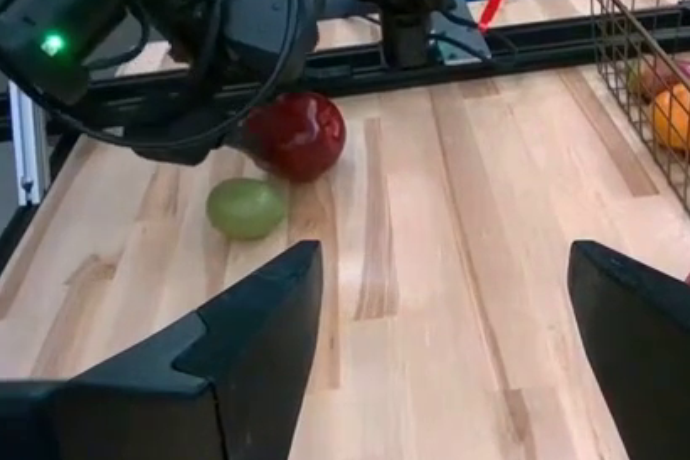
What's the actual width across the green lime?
58 millimetres.
